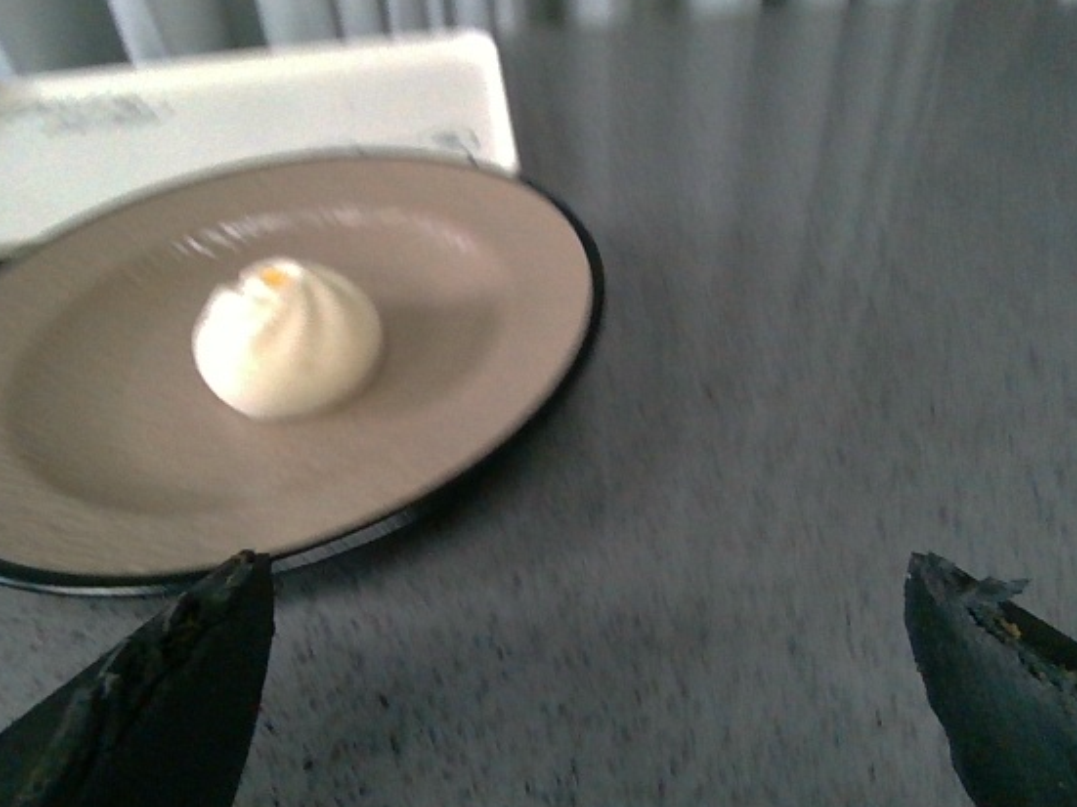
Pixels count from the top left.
The true width of the bun is 5.6 cm.
